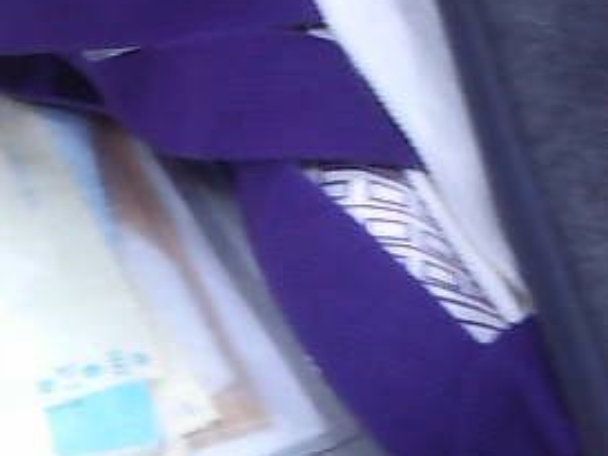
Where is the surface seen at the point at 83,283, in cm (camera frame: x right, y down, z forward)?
(-6.1, 1.6, 27.9)

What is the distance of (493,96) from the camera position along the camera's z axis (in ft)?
0.85

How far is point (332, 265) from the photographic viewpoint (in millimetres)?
243

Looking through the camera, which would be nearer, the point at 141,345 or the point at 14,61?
the point at 141,345

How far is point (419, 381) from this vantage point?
225 millimetres

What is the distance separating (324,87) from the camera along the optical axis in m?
0.27

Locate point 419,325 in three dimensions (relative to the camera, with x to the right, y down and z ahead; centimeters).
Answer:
(2.5, 2.2, 23.1)

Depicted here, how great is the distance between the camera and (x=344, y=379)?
0.23 m

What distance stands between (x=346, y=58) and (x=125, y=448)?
118mm

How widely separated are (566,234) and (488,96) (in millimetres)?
49

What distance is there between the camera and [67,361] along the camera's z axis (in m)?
0.26

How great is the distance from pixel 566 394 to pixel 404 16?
124mm

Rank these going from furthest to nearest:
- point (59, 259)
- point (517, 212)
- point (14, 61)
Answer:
point (14, 61)
point (59, 259)
point (517, 212)

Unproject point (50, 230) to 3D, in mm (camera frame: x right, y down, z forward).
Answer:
(-76, 1, 296)

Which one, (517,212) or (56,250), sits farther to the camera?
(56,250)

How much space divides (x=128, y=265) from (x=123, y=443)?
6.2 centimetres

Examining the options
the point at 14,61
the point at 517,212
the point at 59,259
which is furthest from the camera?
the point at 14,61

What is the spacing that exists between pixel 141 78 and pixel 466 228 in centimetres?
10.1

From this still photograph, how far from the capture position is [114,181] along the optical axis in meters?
0.32

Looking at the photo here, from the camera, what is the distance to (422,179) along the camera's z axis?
10.13 inches

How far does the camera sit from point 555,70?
256 mm

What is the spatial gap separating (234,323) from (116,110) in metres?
0.08
